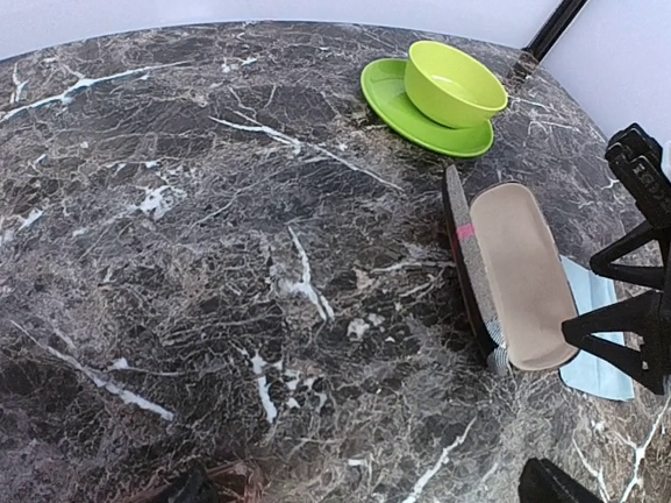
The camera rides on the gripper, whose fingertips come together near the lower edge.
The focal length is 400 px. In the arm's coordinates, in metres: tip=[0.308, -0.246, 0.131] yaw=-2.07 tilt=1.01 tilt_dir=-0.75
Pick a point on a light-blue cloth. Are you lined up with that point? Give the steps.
Light-blue cloth: pixel (587, 374)
Going straight down, the gripper lands at: (288, 491)
Error right in the picture ~ 0.247 m
Error up in the picture ~ 0.080 m
Picture right, in the arm's axes = (cos(yaw), sin(yaw)) = (cos(-2.07), sin(-2.07)) = (-0.479, -0.878)
Picture up, in the arm's axes = (-sin(yaw), cos(yaw)) = (0.878, -0.479)
Move = error right * picture right + error up * picture up = 0.247 * (-0.479, -0.878) + 0.080 * (0.878, -0.479) = (-0.048, -0.255) m
Target = tip + move = (0.308, -0.246) + (-0.048, -0.255) = (0.260, -0.501) m
Length of the move = sqrt((-0.048)**2 + (-0.255)**2) = 0.259 m
Lined up (within 0.02 m)? 0.259 >= 0.02, so no
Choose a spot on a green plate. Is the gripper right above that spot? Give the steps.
Green plate: pixel (384, 90)
Going straight down, the gripper lands at: (288, 491)
Error right in the picture ~ 0.061 m
Error up in the picture ~ 0.349 m
Picture right, in the arm's axes = (cos(yaw), sin(yaw)) = (cos(-2.07), sin(-2.07)) = (-0.479, -0.878)
Picture up, in the arm's axes = (-sin(yaw), cos(yaw)) = (0.878, -0.479)
Move = error right * picture right + error up * picture up = 0.061 * (-0.479, -0.878) + 0.349 * (0.878, -0.479) = (0.277, -0.221) m
Target = tip + move = (0.308, -0.246) + (0.277, -0.221) = (0.585, -0.467) m
Length of the move = sqrt(0.277**2 + (-0.221)**2) = 0.354 m
Lined up (within 0.02 m)? 0.354 >= 0.02, so no
